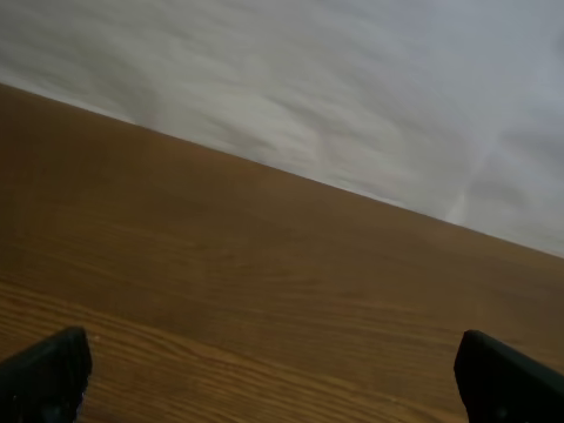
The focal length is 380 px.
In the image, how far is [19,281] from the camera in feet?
0.988

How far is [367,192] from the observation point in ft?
2.149

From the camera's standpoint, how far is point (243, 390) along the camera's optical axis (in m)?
0.278

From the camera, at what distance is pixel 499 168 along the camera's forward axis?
612 mm

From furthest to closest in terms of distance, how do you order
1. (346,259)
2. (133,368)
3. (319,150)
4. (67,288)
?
(319,150)
(346,259)
(67,288)
(133,368)

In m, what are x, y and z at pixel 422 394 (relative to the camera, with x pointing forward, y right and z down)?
(0.324, 0.118, 0.154)

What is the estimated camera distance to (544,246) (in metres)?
0.668

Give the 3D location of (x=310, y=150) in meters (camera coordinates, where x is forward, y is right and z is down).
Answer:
(0.630, 0.047, -0.099)

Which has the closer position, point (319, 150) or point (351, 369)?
point (351, 369)

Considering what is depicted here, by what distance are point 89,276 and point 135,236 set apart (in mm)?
72

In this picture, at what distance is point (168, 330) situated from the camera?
0.305 metres

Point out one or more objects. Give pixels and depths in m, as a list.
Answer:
- pale wall (371,81): 0.568 m

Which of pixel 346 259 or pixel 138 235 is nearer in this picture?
pixel 138 235

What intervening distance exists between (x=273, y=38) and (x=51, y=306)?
449mm

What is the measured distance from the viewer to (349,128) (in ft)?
1.987

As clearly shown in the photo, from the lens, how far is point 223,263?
0.394 meters

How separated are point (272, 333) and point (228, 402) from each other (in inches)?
3.08

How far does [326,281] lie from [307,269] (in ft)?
0.080
